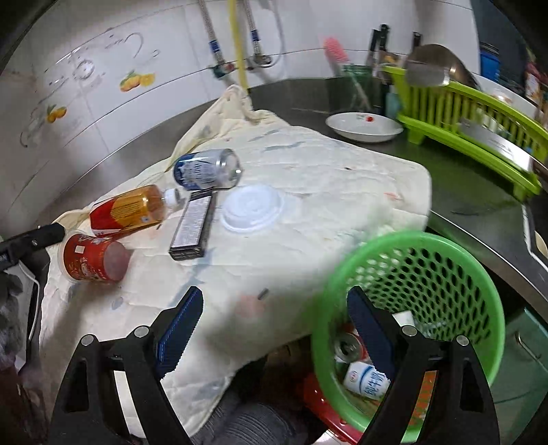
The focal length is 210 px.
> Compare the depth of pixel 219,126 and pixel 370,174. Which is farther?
pixel 219,126
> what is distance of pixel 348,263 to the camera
24.3 cm
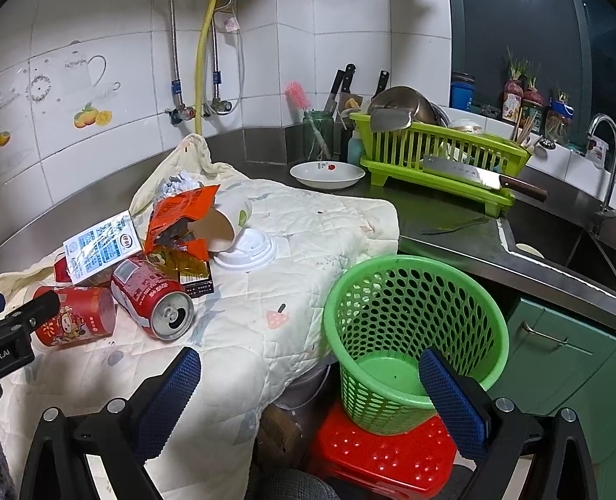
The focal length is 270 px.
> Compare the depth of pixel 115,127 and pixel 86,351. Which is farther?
pixel 115,127
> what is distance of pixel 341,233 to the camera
41.8 cm
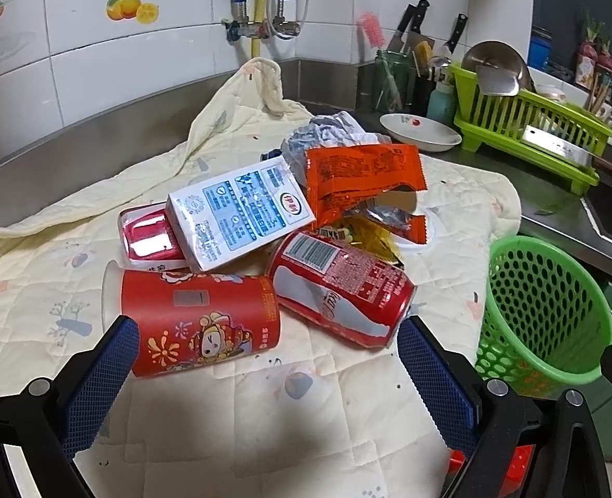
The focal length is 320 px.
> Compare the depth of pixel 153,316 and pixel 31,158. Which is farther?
pixel 31,158
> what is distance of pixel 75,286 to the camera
26.2 cm
